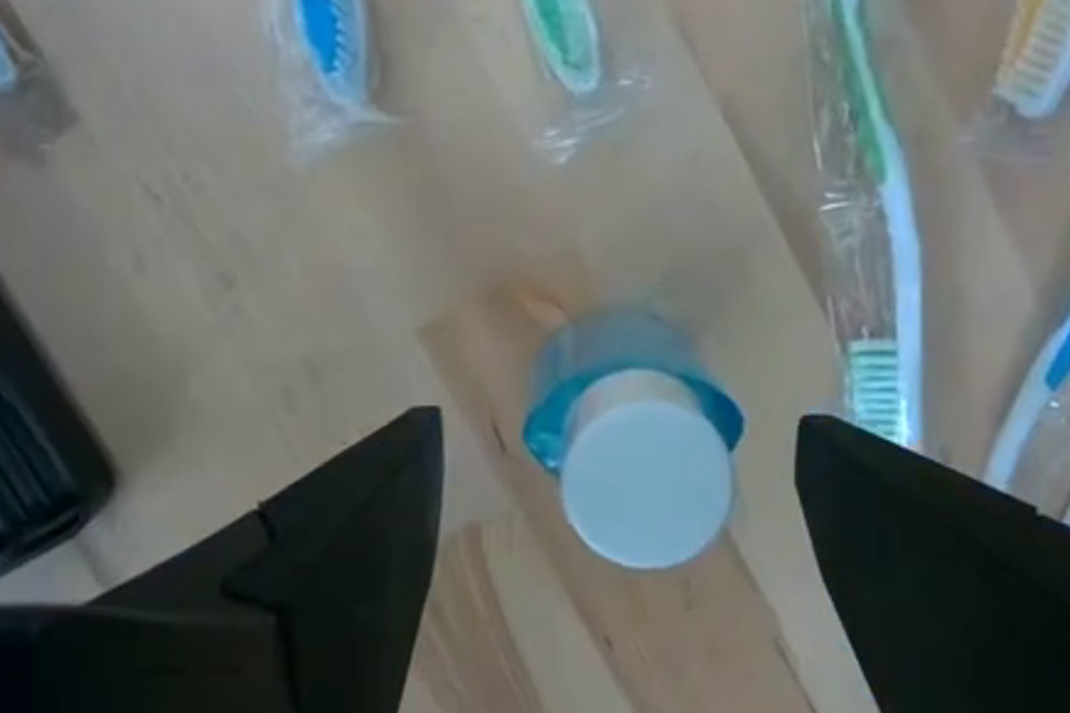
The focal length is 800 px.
<question>What does the white cap measure across?
A: 1.3 centimeters B: 2.4 centimeters</question>
<answer>B: 2.4 centimeters</answer>
<question>Which is nearest the camera out of the green toothbrush at (557, 3) and the white cap?
A: the white cap B: the green toothbrush</question>
<answer>A: the white cap</answer>
